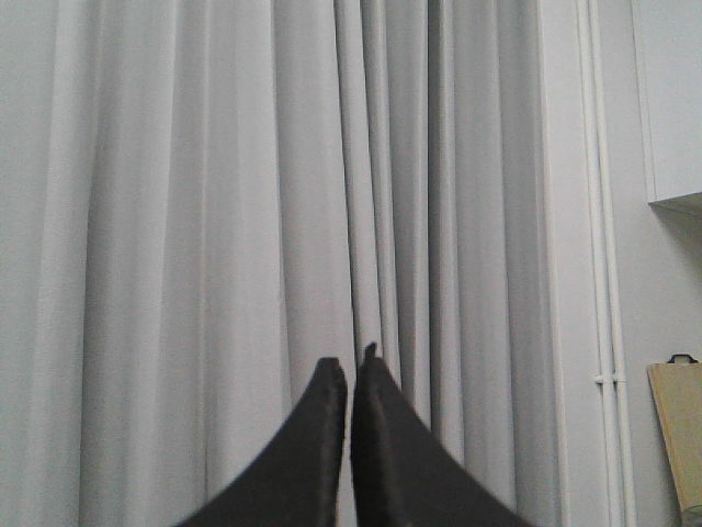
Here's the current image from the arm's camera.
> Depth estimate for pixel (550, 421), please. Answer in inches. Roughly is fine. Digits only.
40
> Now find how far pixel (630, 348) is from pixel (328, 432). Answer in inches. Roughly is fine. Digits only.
50
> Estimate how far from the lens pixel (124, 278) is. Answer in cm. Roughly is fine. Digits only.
68
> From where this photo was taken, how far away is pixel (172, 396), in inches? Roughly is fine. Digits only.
26
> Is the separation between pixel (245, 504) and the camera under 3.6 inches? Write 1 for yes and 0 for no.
1
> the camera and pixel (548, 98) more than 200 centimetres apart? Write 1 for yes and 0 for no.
0
